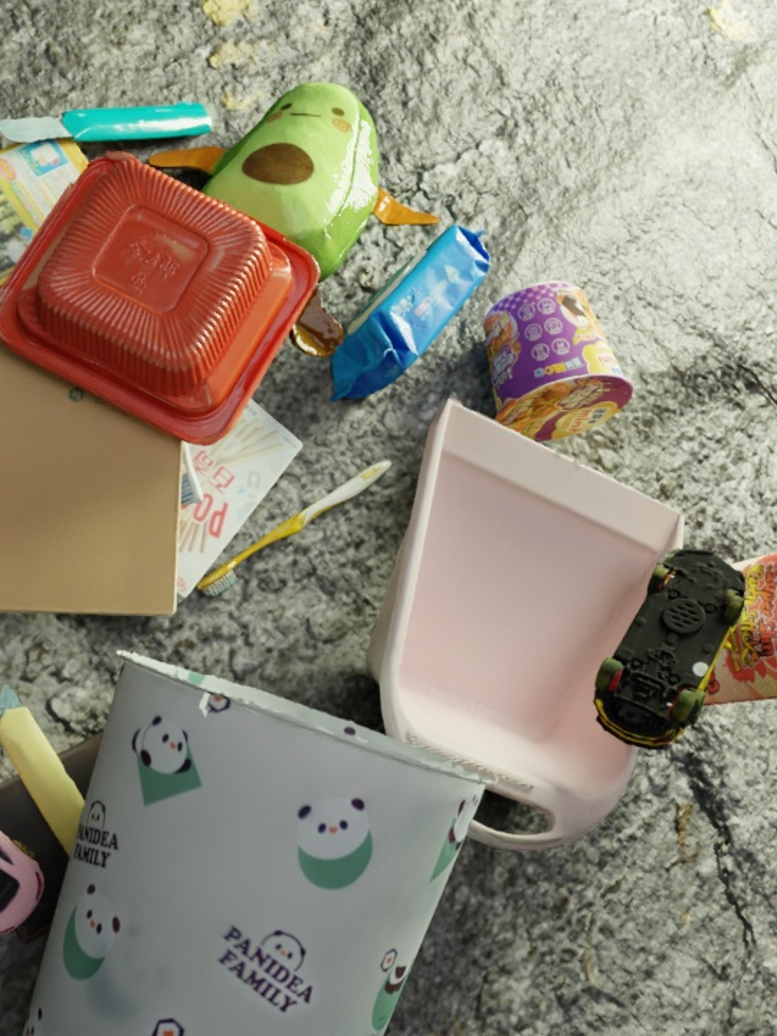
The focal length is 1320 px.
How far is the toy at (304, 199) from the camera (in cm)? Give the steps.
Endpoints: (165, 151), (328, 355)
True span: about 19.6 cm
Apparent span = sqrt((328 - 165)^2 + (355 - 151)^2) = 261 px
Distance from the camera = focal length * true span / apparent span = 1320 * 19.6 / 261 = 99.1 cm
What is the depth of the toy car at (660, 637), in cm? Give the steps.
Endpoints: (722, 559), (622, 741)
True span: about 14.6 cm
Apparent span = sqrt((722 - 622)^2 + (741 - 559)^2) = 208 px
Distance from the camera = focal length * true span / apparent span = 1320 * 14.6 / 208 = 92.7 cm
